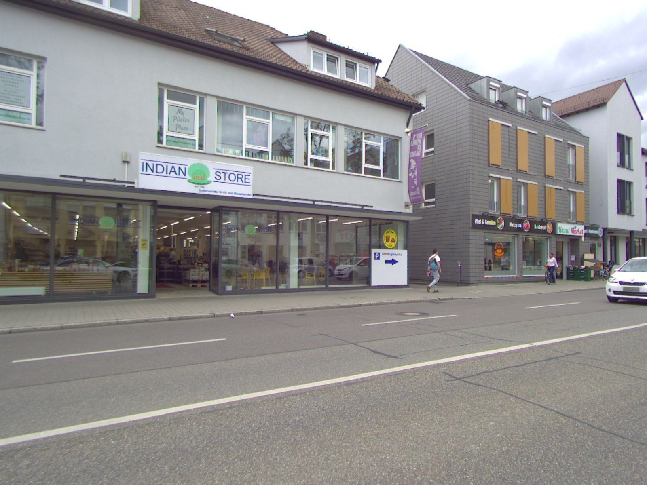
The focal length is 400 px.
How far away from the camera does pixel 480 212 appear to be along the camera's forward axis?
20.5m

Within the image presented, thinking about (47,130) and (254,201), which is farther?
(254,201)

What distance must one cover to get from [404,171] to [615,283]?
28.7ft

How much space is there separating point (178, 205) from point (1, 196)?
599 centimetres

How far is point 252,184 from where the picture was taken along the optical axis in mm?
14125

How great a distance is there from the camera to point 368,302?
12194mm

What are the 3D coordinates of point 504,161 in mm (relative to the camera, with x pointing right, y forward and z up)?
(9790, 21894, 4204)

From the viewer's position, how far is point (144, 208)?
1262 cm

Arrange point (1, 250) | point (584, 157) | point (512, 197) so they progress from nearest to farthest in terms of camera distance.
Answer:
point (1, 250), point (512, 197), point (584, 157)

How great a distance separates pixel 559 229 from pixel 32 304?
25.9 metres

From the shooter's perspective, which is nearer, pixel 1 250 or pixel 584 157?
pixel 1 250

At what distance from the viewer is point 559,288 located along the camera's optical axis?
58.5ft

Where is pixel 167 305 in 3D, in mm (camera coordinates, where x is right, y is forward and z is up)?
(-4132, 10381, -1593)

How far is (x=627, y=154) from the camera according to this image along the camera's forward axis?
30.1 m

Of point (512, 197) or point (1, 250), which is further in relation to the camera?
point (512, 197)

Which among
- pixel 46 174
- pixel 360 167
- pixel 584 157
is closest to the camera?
pixel 46 174

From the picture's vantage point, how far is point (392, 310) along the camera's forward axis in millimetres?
10359

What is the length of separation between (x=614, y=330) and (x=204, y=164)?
35.7ft

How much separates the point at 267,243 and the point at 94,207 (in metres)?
10.7

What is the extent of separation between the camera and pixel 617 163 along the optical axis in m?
29.3

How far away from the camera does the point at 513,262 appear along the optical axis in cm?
2236

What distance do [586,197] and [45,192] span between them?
31.9 meters

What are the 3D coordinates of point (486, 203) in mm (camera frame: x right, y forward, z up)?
(8372, 20854, 1955)
